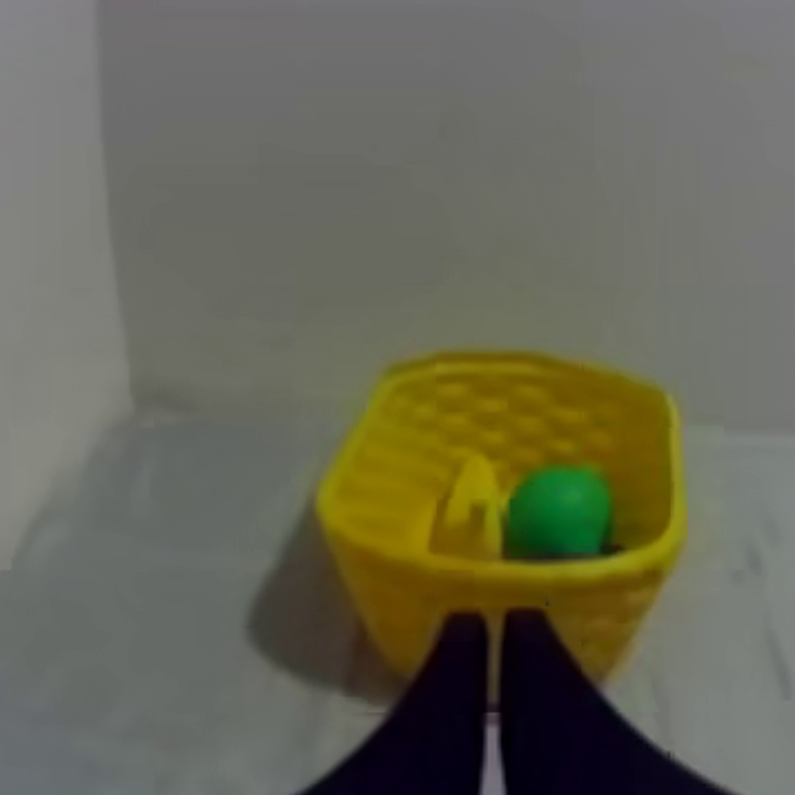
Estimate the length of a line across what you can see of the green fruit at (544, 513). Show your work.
True span ≈ 6.8 cm
Edge pixels: (506, 513), (613, 513)
Span in pixels = 613 - 506 = 107 px
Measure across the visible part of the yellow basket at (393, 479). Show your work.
True span ≈ 18.7 cm
Edge pixels: (317, 513), (686, 518)
Span in pixels = √((686 - 317)² + (518 - 513)²) = 369 px
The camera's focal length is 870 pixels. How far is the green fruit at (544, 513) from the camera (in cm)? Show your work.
Depth = focal length · true span / span in pixels = 870 · 6.8 / 107 = 55.3 cm
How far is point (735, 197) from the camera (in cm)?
66.7
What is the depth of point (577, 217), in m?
0.69
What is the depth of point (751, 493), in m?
0.66
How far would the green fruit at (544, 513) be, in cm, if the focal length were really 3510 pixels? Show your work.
Depth = focal length · true span / span in pixels = 3510 · 6.8 / 107 = 223.1 cm
